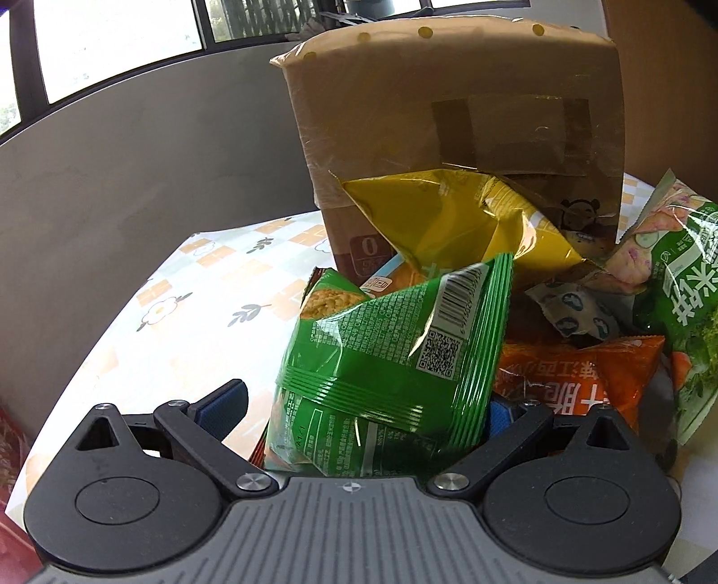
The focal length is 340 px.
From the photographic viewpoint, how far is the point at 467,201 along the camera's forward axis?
141 millimetres

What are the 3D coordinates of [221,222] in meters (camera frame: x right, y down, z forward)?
(-0.479, -0.276, 1.105)

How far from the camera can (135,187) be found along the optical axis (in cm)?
83.7

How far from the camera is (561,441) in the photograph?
0.08 m

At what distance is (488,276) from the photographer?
0.365 feet

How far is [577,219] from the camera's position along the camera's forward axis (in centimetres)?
24.4

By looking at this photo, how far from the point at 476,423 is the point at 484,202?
0.303ft

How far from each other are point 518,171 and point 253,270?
12.69 inches

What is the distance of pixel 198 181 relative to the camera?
99.5 centimetres

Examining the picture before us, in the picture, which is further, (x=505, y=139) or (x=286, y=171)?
(x=286, y=171)

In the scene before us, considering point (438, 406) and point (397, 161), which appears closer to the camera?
point (438, 406)

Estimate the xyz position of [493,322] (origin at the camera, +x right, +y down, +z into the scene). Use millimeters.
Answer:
(45, 7, 106)

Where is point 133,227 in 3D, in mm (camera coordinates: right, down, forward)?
(-695, -226, 868)

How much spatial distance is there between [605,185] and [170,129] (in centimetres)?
113.6

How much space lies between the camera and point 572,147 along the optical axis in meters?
0.20

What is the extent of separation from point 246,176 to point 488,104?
1.11 metres

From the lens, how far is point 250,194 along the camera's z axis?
3.819 ft

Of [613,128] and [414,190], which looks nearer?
[414,190]

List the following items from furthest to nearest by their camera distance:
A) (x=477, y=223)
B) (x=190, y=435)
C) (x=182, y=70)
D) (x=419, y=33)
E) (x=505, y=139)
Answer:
1. (x=182, y=70)
2. (x=505, y=139)
3. (x=419, y=33)
4. (x=477, y=223)
5. (x=190, y=435)

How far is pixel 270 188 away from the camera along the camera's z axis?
1.22 meters

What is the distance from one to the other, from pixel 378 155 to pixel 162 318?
1.041ft

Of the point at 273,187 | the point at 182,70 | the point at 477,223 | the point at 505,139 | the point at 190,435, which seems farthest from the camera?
the point at 273,187

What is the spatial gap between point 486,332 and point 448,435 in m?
0.04
